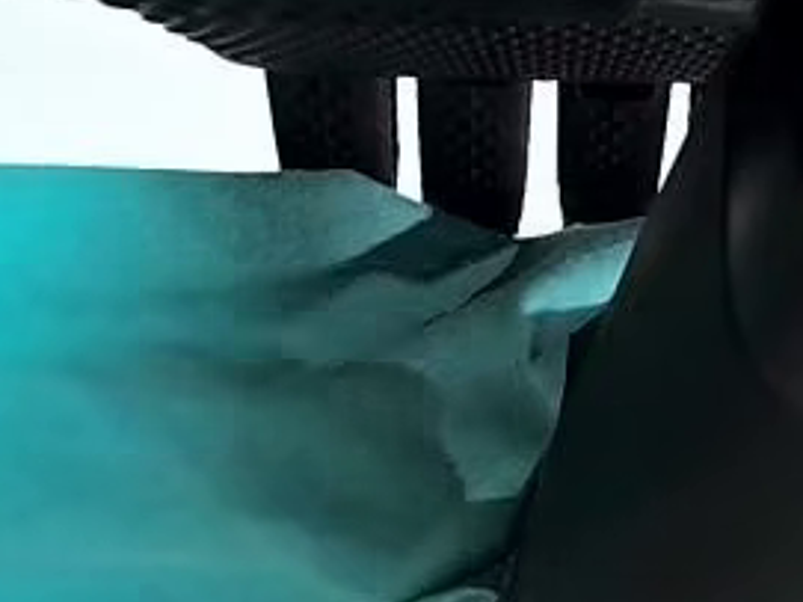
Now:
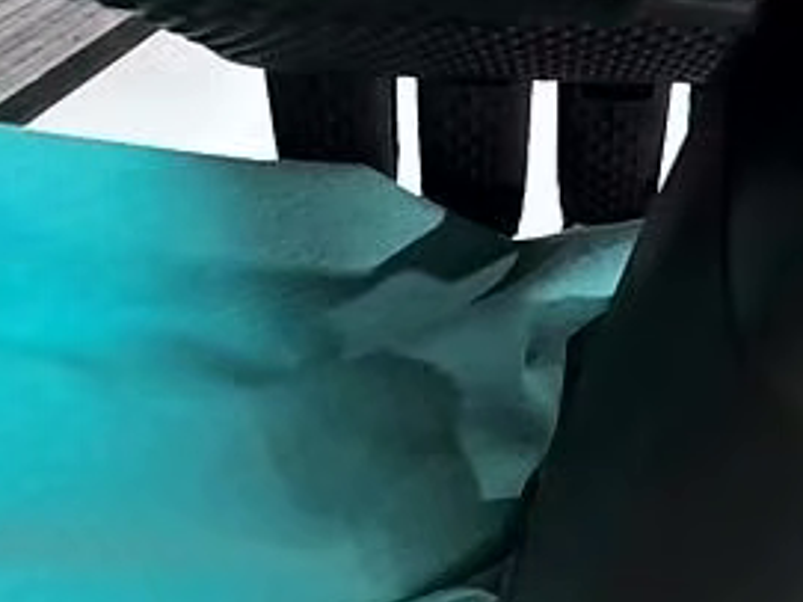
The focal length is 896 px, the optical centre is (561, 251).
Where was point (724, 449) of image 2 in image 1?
on the gripper
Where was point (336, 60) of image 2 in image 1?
on the gripper
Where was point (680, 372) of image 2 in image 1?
on the gripper
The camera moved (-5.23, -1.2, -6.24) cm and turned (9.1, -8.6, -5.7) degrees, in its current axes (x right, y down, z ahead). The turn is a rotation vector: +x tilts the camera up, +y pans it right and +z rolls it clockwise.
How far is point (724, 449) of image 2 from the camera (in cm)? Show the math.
Same point in image 1: it moves with the camera, so can't triangulate
Estimated depth: about 6.5 cm
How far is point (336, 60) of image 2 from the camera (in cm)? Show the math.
Same point in image 1: it moves with the camera, so can't triangulate
Estimated depth: about 8.7 cm
